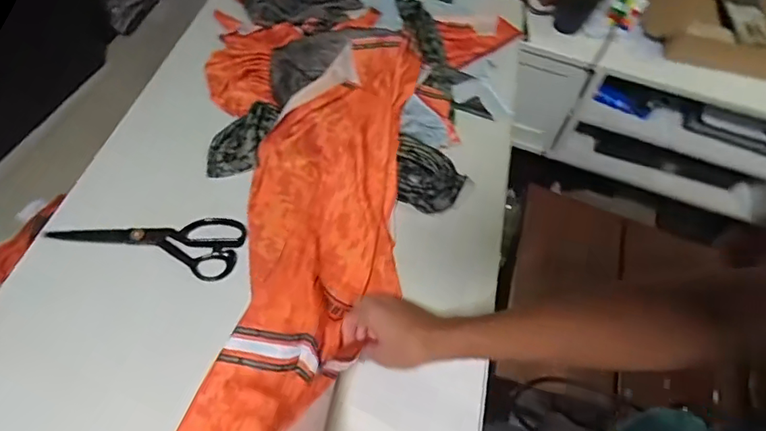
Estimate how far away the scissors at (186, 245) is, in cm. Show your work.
Edges: (44, 236), (247, 236)
Actual size across the view ~ 26.8 cm
Size in pixels = 247 - 44 = 203 px
Focal length ~ 500 px
Distance = focal length * actual size / size in pixels = 500 * 26.8 / 203 = 66.0 cm
